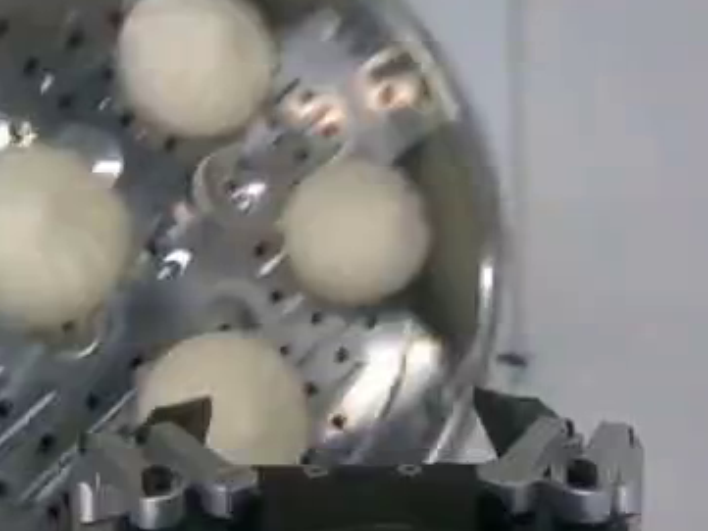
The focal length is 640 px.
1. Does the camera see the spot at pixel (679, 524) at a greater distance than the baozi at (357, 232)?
Yes
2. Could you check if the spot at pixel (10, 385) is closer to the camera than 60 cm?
Yes
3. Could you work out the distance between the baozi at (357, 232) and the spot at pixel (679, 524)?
I'd say 468 mm.
